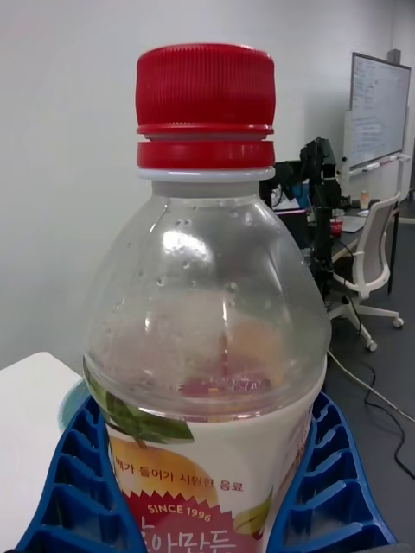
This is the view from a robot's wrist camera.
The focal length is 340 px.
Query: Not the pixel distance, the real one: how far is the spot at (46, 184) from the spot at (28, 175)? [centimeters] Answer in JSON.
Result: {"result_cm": 7.7}
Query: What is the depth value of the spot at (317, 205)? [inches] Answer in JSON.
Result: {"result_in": 28.7}
